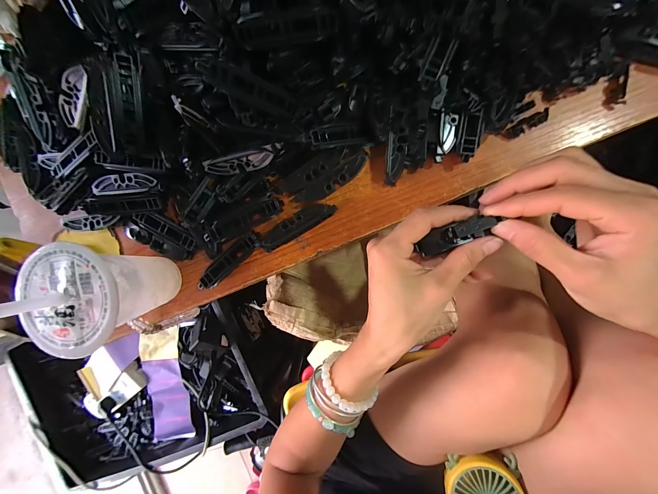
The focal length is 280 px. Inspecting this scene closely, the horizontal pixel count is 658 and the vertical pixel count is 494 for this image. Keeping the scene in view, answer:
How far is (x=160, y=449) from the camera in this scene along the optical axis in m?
0.717

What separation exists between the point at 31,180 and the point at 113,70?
0.587 ft

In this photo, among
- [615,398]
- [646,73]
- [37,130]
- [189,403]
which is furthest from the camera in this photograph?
[189,403]

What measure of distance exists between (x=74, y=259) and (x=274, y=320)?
0.996ft

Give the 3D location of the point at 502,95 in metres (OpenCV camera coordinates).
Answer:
(0.143, -0.125, 0.231)

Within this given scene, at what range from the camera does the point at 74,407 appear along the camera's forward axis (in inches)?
29.83

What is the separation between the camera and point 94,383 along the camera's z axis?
0.703m

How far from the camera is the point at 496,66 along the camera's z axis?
0.228 metres

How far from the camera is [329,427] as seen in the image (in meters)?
0.252

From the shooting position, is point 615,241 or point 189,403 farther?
point 189,403

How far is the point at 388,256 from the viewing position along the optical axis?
0.194 m

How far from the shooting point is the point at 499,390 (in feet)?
0.742

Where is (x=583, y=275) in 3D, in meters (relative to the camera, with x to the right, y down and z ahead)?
(0.147, 0.016, 0.161)

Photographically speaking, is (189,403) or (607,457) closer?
(607,457)

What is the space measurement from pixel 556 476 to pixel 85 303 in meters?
0.391

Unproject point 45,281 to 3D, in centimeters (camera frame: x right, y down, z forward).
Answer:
(-21.7, 2.6, 21.4)

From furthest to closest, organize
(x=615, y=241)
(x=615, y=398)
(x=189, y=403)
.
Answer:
1. (x=189, y=403)
2. (x=615, y=398)
3. (x=615, y=241)

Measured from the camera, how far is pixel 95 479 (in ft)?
2.301

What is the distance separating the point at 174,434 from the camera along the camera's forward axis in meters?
0.708

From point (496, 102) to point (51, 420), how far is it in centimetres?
112.7

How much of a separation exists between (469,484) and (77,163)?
1.595ft

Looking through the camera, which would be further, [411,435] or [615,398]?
[411,435]

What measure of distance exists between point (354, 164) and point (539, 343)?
8.43 inches
